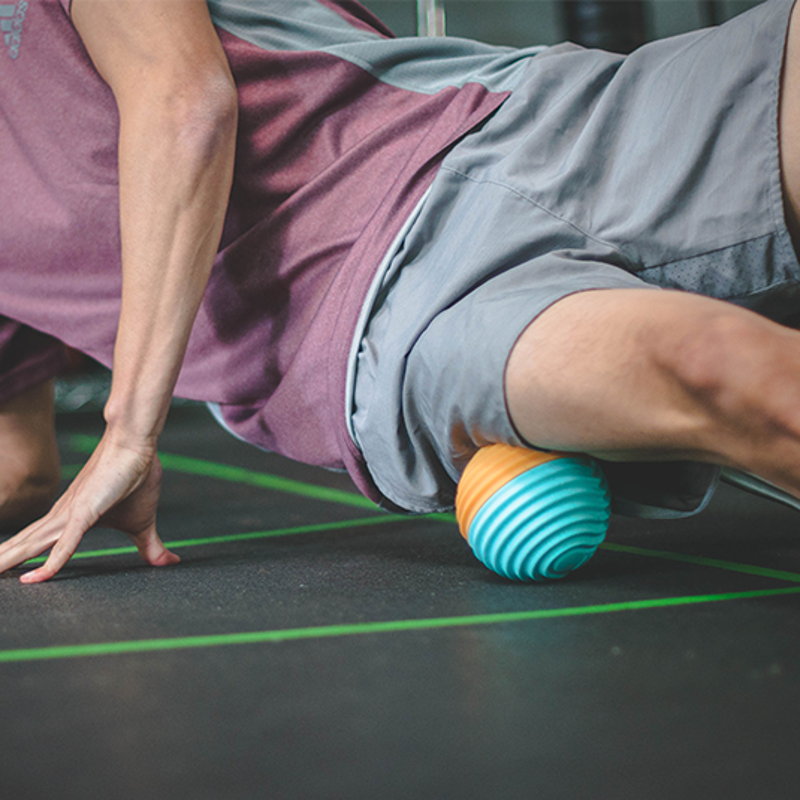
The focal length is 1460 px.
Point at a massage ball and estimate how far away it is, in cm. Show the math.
Position in the image: (533, 510)
Edge pixels: (456, 498), (607, 524)
Size in the image = sqrt((607 - 456)^2 + (524 - 498)^2) = 153 px
Real size: about 11.8 cm
Distance = focal length * real size / size in the image = 1460 * 11.8 / 153 = 112.6 cm
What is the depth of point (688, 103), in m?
1.195
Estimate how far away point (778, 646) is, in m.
0.976
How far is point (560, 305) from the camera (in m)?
1.088
